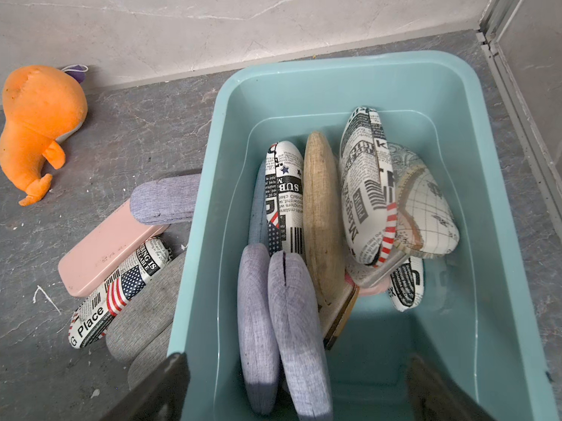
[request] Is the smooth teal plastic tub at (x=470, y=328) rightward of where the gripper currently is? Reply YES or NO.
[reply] YES
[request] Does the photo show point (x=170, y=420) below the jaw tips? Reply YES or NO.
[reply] YES.
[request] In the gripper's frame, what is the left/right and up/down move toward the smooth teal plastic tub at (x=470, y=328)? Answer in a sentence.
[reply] The sideways and vertical offset from the gripper's axis to the smooth teal plastic tub at (x=470, y=328) is 5.0 in to the right and 2.5 in down.
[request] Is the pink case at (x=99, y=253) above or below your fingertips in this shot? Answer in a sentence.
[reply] The pink case at (x=99, y=253) appears above the fingertips in the shot.
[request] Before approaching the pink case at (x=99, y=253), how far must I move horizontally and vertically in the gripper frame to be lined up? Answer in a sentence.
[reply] The alignment correction needed for the pink case at (x=99, y=253) in gripper coordinates is 11.6 in to the left and 4.5 in down.
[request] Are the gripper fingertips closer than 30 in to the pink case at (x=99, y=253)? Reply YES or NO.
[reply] YES
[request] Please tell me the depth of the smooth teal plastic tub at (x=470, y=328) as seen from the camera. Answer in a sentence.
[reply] Seen from the camera, the smooth teal plastic tub at (x=470, y=328) lies at a depth of 7.5 in.
